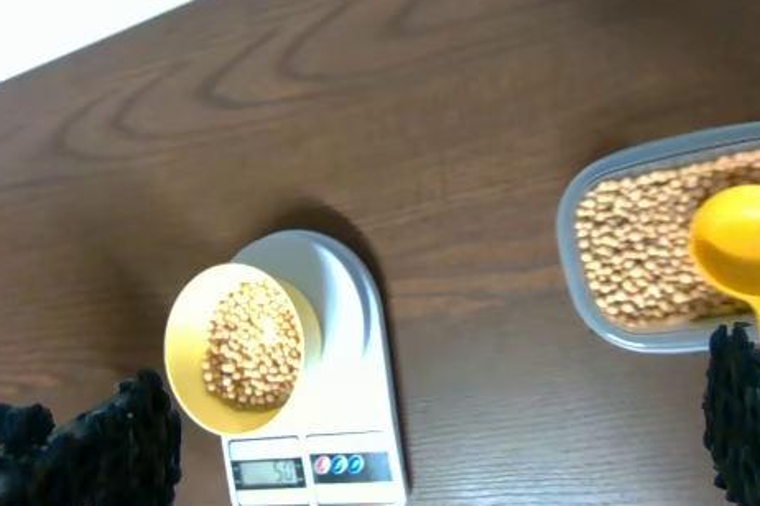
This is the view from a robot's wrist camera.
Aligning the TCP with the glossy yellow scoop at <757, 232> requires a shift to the right.
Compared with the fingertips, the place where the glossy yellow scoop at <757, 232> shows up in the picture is higher.
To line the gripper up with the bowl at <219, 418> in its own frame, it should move 14.7 cm to the left and 22.1 cm down.
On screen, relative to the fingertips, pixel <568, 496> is lower.
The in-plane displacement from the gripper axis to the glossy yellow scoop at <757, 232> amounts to 19.3 cm to the right and 6.5 cm down.
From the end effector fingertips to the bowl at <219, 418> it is 34.2 cm.
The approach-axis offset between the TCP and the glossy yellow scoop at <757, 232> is 20.4 cm.
